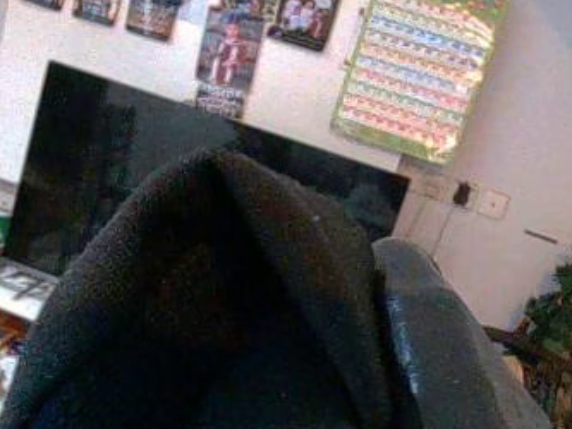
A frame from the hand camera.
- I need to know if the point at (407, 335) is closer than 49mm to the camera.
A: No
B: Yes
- A: No
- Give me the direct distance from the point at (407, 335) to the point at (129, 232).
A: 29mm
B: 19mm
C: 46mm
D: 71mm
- A: 29mm
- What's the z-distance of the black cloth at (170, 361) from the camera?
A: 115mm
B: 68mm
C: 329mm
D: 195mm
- B: 68mm
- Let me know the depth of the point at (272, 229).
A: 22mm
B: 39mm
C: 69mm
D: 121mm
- C: 69mm
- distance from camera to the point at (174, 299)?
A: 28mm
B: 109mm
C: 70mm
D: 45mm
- C: 70mm
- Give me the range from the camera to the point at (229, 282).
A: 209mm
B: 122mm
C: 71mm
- C: 71mm
